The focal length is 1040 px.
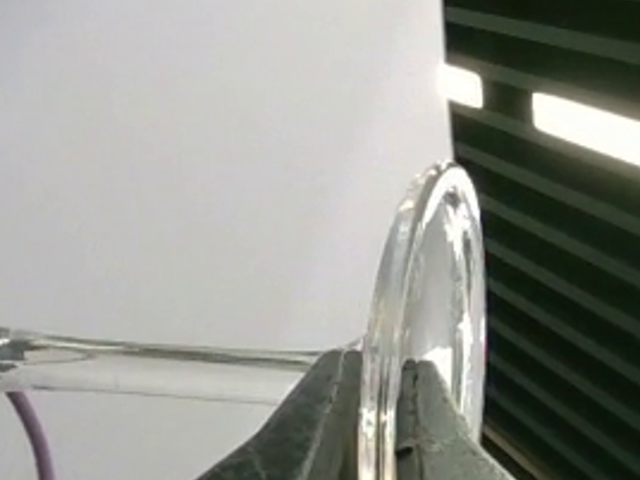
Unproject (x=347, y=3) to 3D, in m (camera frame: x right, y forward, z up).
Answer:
(0.023, 0.823, 0.187)

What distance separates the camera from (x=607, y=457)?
2.922 m

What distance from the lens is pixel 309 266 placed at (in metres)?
0.881

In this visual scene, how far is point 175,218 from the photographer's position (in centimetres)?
81.4

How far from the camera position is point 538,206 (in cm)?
293.7

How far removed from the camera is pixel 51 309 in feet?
2.597

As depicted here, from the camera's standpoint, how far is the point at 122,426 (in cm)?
86.1

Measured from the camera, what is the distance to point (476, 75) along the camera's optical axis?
10.238 feet

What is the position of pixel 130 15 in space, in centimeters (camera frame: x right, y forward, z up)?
(-13.3, 75.3, 15.9)

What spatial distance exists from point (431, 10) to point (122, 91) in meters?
0.265

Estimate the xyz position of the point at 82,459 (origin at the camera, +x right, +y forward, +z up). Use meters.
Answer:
(-0.189, 0.852, -0.177)

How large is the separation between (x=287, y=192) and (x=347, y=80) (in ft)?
0.338

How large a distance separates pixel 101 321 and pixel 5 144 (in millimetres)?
155

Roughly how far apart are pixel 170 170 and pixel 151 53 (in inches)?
3.53

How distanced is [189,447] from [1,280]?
0.749 ft

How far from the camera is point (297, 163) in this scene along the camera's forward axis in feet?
2.774

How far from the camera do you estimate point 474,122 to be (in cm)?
318.0
